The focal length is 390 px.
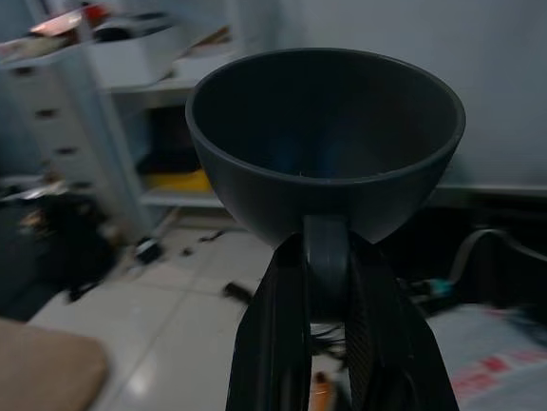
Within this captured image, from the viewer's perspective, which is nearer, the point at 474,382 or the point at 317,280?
the point at 317,280

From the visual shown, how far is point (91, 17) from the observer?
116.2 cm

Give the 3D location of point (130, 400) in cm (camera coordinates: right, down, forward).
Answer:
(-35.6, 48.3, 97.9)

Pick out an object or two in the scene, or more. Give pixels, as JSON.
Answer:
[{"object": "dark cup", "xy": [326, 143]}]

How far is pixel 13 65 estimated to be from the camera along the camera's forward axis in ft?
3.65

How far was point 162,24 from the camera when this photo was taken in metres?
1.16

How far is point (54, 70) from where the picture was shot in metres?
1.08

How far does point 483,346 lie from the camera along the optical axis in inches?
27.41

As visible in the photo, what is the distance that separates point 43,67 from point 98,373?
33.14 inches

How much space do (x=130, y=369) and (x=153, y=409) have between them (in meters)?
0.14

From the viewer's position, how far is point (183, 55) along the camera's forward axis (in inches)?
43.76

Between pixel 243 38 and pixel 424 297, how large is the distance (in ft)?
2.70

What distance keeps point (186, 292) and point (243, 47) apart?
74.2 cm

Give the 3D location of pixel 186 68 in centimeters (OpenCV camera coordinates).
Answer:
(-25.0, -39.3, 110.8)

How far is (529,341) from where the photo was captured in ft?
2.27

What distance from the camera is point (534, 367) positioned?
0.64 m
